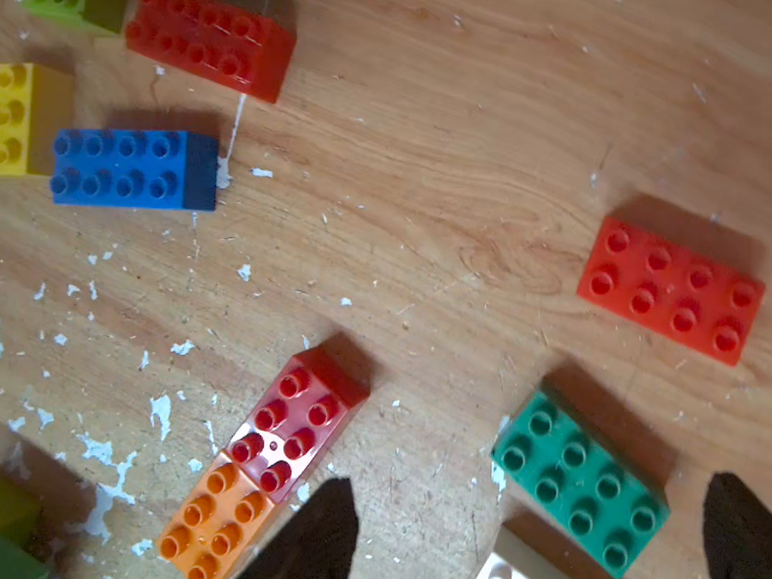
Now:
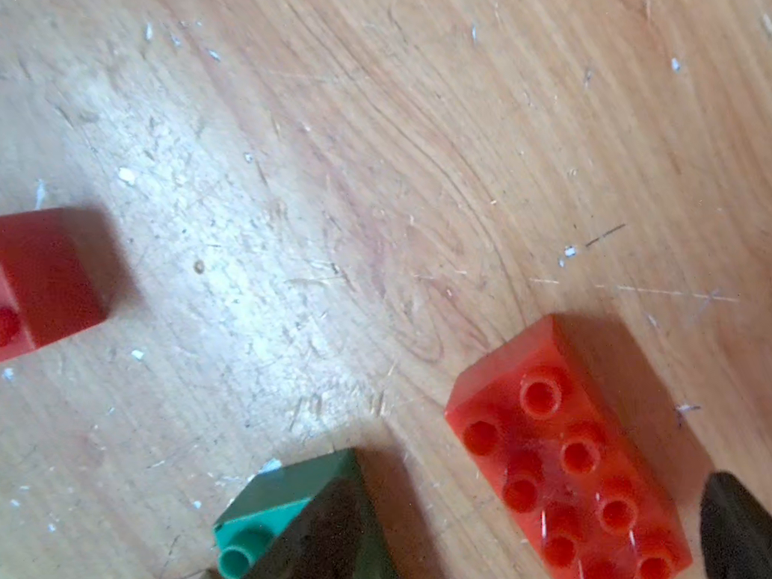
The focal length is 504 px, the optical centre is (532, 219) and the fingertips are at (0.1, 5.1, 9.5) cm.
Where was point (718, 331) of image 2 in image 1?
[701, 161]
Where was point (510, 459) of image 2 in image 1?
[625, 292]
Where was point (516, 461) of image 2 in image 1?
[629, 290]
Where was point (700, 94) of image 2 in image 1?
[607, 53]
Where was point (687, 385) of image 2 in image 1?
[705, 203]
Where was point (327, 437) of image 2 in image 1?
[526, 380]
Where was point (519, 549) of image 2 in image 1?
[677, 374]
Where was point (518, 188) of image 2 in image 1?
[547, 163]
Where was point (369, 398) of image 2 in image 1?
[536, 339]
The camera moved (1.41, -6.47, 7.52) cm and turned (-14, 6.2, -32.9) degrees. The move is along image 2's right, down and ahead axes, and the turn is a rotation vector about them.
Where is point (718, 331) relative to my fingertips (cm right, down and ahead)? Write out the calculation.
In image 1: (701, 161)
Lens distortion: small
With the camera's turn undone = (701, 161) rotated by (14, -6.2, 32.9) degrees = (688, 130)
Disparity in y = 130 - 331 = -201 px
Pixels from centre = 130 - 219 = -89 px
Depth = (focal length * move down - pixels from centre * move ahead) / disparity = (504 * (-6.47) - (-89) * 7.52) / (-201) = (-3260.88 - (-669.28)) / (-201) = -2591.6 / (-201) = 12.9 cm
Right of the camera ≈ 4.8 cm
Down from the camera ≈ 2.7 cm
From the fingertips = (right, down, depth) - fingertips = (4.8, 2.7, 12.9) - (0.1, 5.1, 9.5) = (4.7, -2.4, 3.4) cm
Between the fingers? no
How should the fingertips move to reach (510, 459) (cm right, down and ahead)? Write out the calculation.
In image 1: (625, 292)
Lens distortion: small
With the camera's turn undone = (625, 292) rotated by (14, -6.2, 32.9) degrees = (552, 197)
Disparity in y = 197 - 459 = -262 px
Pixels from centre = 197 - 219 = -22 px
Depth = (focal length * move down - pixels from centre * move ahead) / disparity = (504 * (-6.47) - (-22) * 7.52) / (-262) = (-3260.88 - (-165.44)) / (-262) = -3095.44 / (-262) = 11.8 cm
Right of the camera ≈ -0.5 cm
Down from the camera ≈ 5.3 cm
From the fingertips = (right, down, depth) - fingertips = (-0.5, 5.3, 11.8) - (0.1, 5.1, 9.5) = (-0.6, 0.2, 2.3) cm
Between the fingers? no
